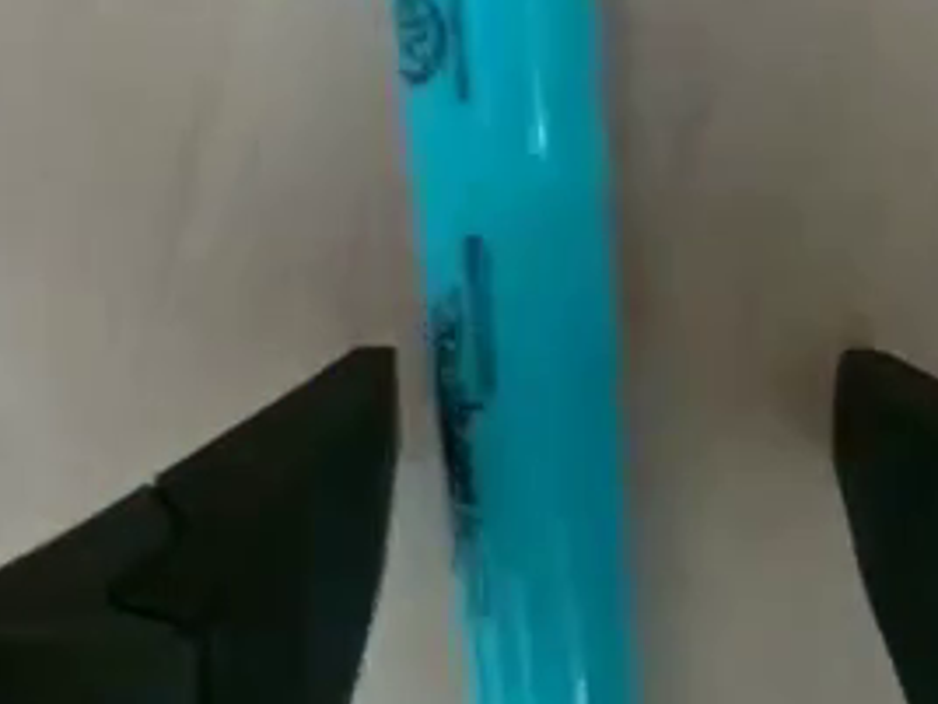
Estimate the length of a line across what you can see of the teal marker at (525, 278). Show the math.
Actual span ~ 1.7 cm
Endpoints: (426, 287), (614, 270)
Span in the image = sqrt((614 - 426)**2 + (287 - 270)**2) = 189 px
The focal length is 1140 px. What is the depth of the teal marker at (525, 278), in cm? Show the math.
Depth = focal length * actual span / span in the image = 1140 * 1.7 / 189 = 10.3 cm
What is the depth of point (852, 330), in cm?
11.0
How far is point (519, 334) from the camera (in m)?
0.099
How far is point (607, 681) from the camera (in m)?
0.106
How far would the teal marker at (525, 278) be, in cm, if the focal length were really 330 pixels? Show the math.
Depth = focal length * actual span / span in the image = 330 * 1.7 / 189 = 3.0 cm
